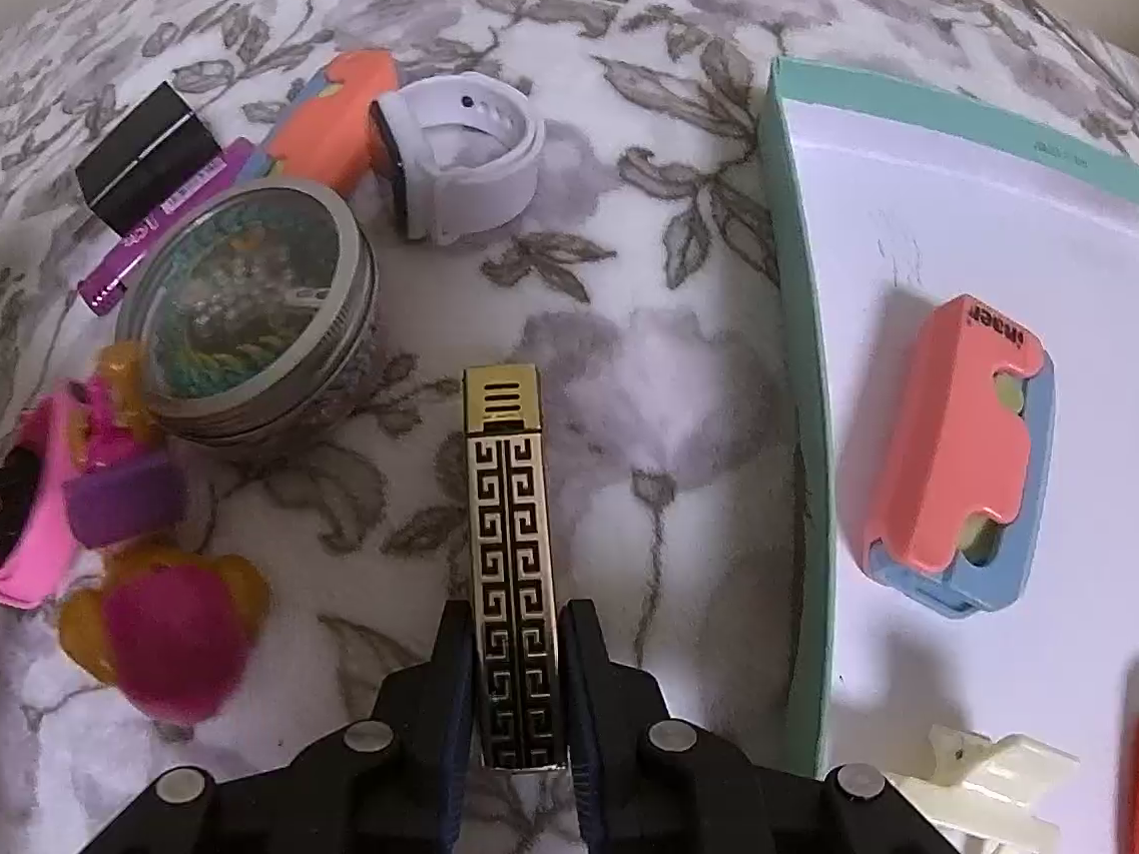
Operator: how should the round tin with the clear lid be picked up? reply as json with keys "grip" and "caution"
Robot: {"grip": "hold it around the sides, keeping it level", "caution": "don't press on the clear lid or twist it open"}
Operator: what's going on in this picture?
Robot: a black gripper is holding a patterned metallic item over a floral cloth, with a bunch of small colourful things on the left and a shallow open box on the right.
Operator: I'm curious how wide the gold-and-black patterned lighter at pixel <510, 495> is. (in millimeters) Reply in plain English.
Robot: Measured across, the gold-and-black patterned lighter at pixel <510, 495> comes to 15 mm.
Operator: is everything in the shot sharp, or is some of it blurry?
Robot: some blur, mostly lower left
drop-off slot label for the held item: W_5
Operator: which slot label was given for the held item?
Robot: the slot label is W_5.
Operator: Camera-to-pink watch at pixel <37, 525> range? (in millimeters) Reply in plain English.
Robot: From where the picture was taken, the pink watch at pixel <37, 525> is about 115 mm away.
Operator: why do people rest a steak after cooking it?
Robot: so it keeps its juices
